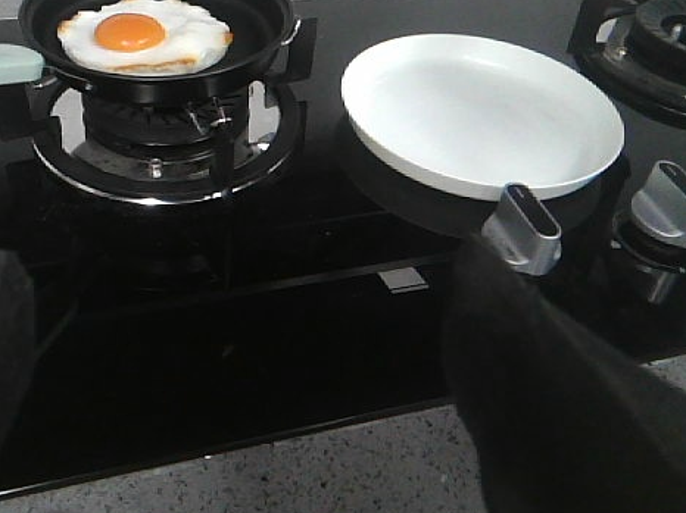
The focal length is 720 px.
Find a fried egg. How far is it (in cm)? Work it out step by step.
Location: (137, 36)
Opposite edges: (58, 36), (231, 36)
Size in pixels = 231 - 58 = 173 px
Real size ~ 10.6 cm
Distance from the camera = focal length * real size / size in pixels = 720 * 10.6 / 173 = 44.1 cm
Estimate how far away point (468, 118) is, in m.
0.50
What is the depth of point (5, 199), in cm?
42.6
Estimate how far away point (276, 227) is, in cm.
41.7
